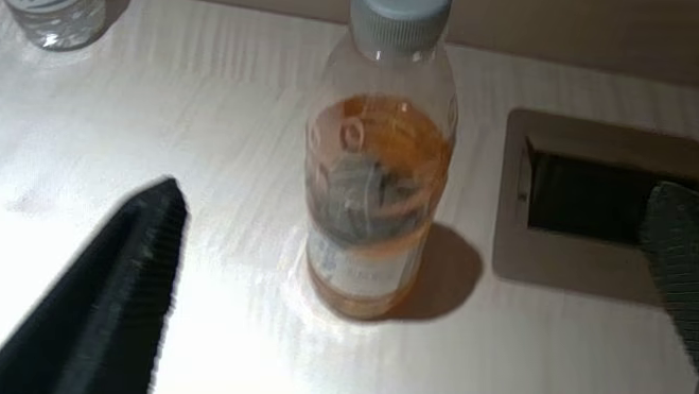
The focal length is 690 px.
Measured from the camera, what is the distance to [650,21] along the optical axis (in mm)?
459

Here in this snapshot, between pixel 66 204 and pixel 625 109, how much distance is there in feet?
1.267

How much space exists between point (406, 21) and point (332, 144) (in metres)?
0.066

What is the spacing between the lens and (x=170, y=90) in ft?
1.605

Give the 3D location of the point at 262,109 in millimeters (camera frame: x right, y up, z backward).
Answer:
(-61, 60, -482)

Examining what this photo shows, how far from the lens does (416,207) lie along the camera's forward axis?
0.991ft

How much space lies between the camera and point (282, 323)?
0.403 meters

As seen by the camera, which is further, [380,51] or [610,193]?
[610,193]

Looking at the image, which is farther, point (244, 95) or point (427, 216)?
point (244, 95)

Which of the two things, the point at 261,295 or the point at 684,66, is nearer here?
the point at 261,295

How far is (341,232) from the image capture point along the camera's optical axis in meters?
0.313

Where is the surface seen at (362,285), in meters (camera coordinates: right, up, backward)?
(0.006, -0.046, -0.355)

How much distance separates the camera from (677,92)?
0.492m

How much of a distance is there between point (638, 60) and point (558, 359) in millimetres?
228

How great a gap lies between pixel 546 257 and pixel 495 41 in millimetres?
167

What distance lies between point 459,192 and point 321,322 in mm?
126

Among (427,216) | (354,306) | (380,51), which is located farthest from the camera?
(354,306)

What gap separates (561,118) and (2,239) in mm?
377

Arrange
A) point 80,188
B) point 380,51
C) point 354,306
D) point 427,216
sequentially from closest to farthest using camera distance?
point 380,51, point 427,216, point 354,306, point 80,188

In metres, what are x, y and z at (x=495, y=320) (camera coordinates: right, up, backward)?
(0.088, -0.075, -0.407)

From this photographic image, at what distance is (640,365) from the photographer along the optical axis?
0.394 meters

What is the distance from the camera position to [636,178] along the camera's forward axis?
42.7 centimetres

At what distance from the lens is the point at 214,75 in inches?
19.54
